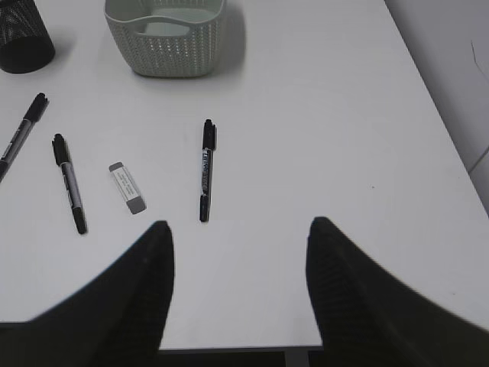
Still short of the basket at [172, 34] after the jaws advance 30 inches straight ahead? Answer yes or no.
No.
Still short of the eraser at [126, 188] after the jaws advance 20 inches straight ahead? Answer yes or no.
No.
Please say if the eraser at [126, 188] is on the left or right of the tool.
Left.
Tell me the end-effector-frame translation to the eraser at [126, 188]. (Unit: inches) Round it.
5 inches left, 4 inches down, 10 inches forward.
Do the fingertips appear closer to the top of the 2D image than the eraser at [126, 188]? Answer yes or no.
No.
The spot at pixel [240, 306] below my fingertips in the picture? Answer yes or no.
Yes.
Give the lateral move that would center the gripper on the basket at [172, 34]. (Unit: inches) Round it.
3 inches left.
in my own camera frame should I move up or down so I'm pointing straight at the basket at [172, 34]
Up.
